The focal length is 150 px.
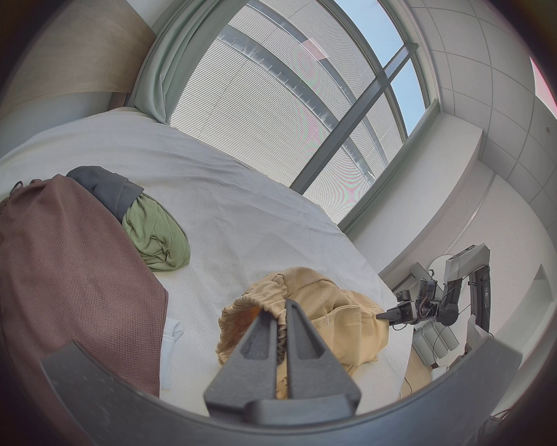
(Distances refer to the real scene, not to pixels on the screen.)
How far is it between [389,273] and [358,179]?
5.136 ft

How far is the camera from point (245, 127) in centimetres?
102.6

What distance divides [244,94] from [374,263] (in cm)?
231.7

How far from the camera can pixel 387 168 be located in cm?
172.5

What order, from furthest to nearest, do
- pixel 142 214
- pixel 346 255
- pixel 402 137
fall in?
pixel 402 137 > pixel 346 255 > pixel 142 214

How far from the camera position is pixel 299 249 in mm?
522

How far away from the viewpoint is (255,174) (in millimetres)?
1020

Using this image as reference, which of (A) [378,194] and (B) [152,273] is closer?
(B) [152,273]

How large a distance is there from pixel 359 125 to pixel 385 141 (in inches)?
24.18

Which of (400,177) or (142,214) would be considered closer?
(142,214)

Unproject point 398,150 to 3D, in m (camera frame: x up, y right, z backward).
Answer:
(1.059, 1.751, -1.691)

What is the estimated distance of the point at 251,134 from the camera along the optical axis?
3.568ft

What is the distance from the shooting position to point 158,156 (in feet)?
1.253

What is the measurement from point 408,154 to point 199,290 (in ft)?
8.706

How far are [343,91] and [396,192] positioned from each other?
147.6 centimetres

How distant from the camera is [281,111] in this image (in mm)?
1046

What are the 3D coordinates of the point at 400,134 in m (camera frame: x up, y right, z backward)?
(1.286, 1.757, -1.588)

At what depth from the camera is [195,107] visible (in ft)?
2.548

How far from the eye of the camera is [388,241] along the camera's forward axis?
5.665ft

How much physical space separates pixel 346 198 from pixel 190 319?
2.059 m

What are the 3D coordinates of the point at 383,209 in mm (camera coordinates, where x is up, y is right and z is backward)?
(199, 1465, -1843)

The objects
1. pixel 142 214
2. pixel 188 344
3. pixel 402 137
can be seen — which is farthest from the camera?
pixel 402 137
